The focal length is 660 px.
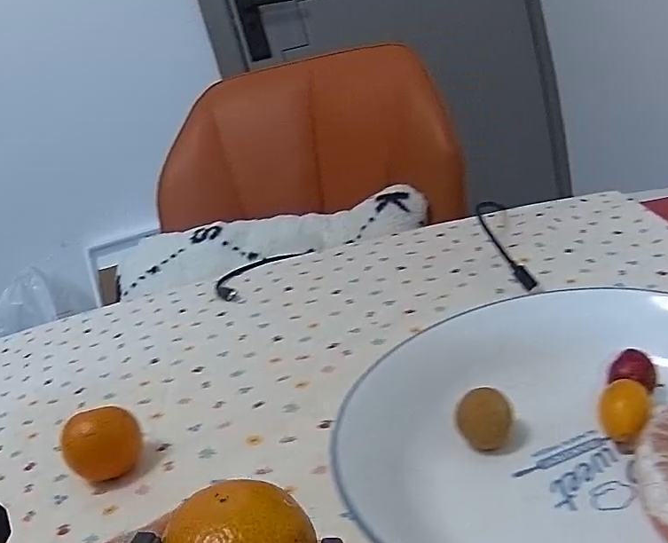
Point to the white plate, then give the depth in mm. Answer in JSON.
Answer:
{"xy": [366, 383], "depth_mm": 282}

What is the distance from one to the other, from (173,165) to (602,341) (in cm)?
82.1

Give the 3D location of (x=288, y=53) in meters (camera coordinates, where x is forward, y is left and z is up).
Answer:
(1.677, 0.104, 0.575)

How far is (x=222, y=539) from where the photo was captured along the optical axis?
0.116m

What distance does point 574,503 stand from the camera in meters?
0.231

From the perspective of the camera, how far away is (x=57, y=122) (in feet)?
5.479

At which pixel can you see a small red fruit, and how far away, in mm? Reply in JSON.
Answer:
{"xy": [632, 365], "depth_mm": 269}

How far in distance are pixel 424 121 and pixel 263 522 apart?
80.1 cm

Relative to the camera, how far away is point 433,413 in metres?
0.287

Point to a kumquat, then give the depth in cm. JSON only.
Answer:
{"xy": [624, 408], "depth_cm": 24.9}

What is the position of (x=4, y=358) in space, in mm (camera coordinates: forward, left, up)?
(524, 286, -70)

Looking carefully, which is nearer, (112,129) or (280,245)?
(280,245)

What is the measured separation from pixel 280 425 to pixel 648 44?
1.252 meters

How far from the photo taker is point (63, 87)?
1.641m

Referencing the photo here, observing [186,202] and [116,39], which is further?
[116,39]

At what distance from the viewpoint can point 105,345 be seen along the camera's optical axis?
1.632 ft

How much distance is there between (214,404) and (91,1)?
1.552 metres

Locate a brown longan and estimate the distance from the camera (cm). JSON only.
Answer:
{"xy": [483, 419], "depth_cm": 26.5}

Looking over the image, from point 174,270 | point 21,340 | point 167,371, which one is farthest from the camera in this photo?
point 174,270

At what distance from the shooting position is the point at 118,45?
1.626 metres

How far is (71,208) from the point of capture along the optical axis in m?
1.747
